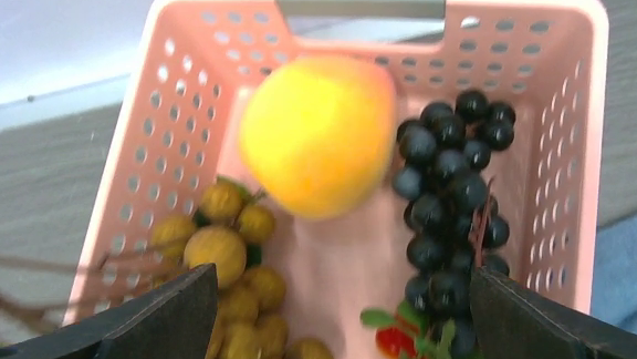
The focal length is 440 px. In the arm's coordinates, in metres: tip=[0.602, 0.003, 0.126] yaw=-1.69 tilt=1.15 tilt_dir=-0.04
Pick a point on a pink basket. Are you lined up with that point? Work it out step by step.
Pink basket: at (526, 41)
Spot straight below the gripper: (374, 301)
Offset right in the picture ≈ 0.078 m
Offset up in the picture ≈ 0.107 m
Picture right, in the arm's axes = (cos(yaw), sin(yaw)) = (cos(-1.69), sin(-1.69)) = (-0.119, -0.993)
Picture up, in the arm's axes = (-sin(yaw), cos(yaw)) = (0.993, -0.119)
Move = offset right × picture right + offset up × picture up = 0.078 × (-0.119, -0.993) + 0.107 × (0.993, -0.119) = (0.097, -0.090) m
New position = tip + move = (0.602, 0.003) + (0.097, -0.090) = (0.699, -0.087) m
Distance to move = √(0.097² + (-0.090)²) = 0.132 m
Lined up (within 0.02 m)? 0.132 ≥ 0.02, so no
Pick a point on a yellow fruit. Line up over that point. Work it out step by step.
Yellow fruit: at (217, 245)
Spot straight below the gripper: (374, 301)
Offset right in the picture ≈ -0.060 m
Offset up in the picture ≈ 0.018 m
Picture right, in the arm's axes = (cos(yaw), sin(yaw)) = (cos(-1.69), sin(-1.69)) = (-0.119, -0.993)
Picture up, in the arm's axes = (-sin(yaw), cos(yaw)) = (0.993, -0.119)
Move = offset right × picture right + offset up × picture up = -0.060 × (-0.119, -0.993) + 0.018 × (0.993, -0.119) = (0.025, 0.057) m
New position = tip + move = (0.602, 0.003) + (0.025, 0.057) = (0.627, 0.060) m
Distance to move = √(0.025² + 0.057²) = 0.062 m
Already lined up (within 0.02 m)? 0.062 ≥ 0.02, so no
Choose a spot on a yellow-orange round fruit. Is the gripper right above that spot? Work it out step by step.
Yellow-orange round fruit: at (317, 123)
Spot straight below the gripper: (374, 301)
Offset right in the picture ≈ -0.014 m
Offset up in the picture ≈ 0.070 m
Picture right, in the arm's axes = (cos(yaw), sin(yaw)) = (cos(-1.69), sin(-1.69)) = (-0.119, -0.993)
Picture up, in the arm's axes = (-sin(yaw), cos(yaw)) = (0.993, -0.119)
Move = offset right × picture right + offset up × picture up = -0.014 × (-0.119, -0.993) + 0.070 × (0.993, -0.119) = (0.071, 0.006) m
New position = tip + move = (0.602, 0.003) + (0.071, 0.006) = (0.673, 0.009) m
Distance to move = √(0.071² + 0.006²) = 0.071 m
Lined up (within 0.02 m)? 0.071 ≥ 0.02, so no
